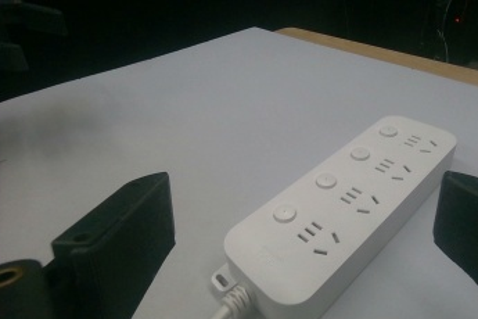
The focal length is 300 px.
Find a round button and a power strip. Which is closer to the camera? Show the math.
Round button: at (284, 212), depth ≈ 19.6 cm
Power strip: at (301, 247), depth ≈ 17.5 cm
Compare the depths: 17.5 < 19.6
Closer: power strip
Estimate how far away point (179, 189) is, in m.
0.272
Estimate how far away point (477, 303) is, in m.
0.172
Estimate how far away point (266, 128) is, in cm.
33.9
